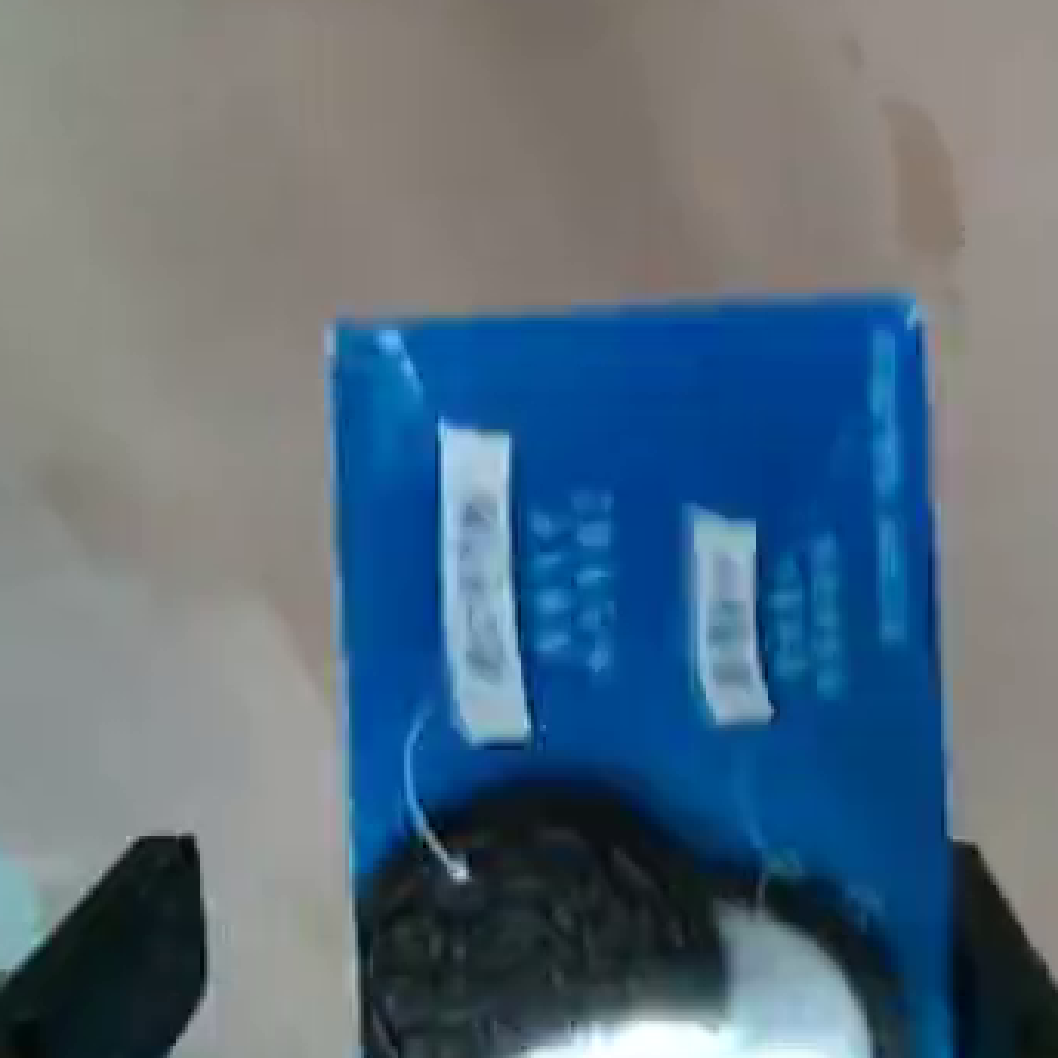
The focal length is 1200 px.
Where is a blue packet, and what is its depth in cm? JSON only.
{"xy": [652, 778], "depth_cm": 13.1}
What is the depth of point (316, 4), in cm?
46.6
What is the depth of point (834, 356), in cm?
12.9
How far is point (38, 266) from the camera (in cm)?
56.9
